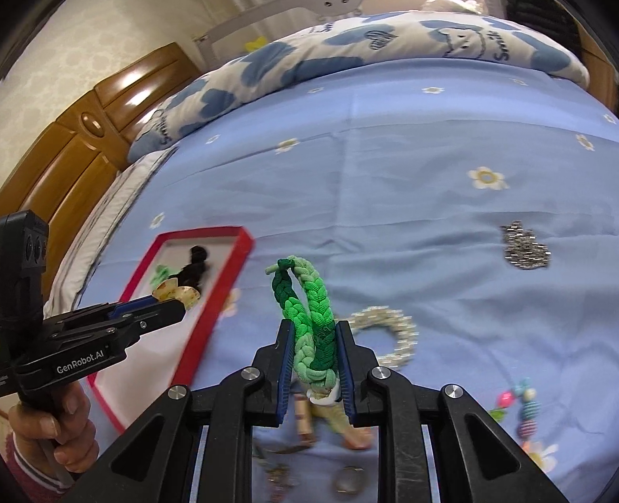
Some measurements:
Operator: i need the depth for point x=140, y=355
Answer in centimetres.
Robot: Approximately 24.6 cm.
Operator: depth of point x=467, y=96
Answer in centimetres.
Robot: I'd estimate 34.4 cm.
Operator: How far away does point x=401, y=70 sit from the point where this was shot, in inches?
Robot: Roughly 19.7 in from the viewpoint.
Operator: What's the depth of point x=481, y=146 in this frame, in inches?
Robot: It's 10.0 in away.
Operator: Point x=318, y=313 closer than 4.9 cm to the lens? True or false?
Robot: false
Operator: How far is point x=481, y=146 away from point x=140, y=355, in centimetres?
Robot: About 54.5 cm, straight-line.
